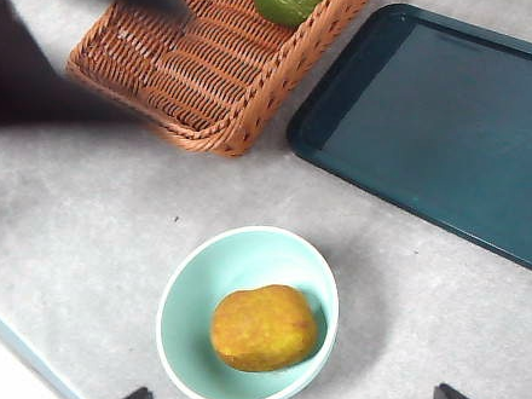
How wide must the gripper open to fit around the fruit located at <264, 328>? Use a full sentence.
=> To grasp the fruit located at <264, 328>, the gripper must open about 0.070 m.
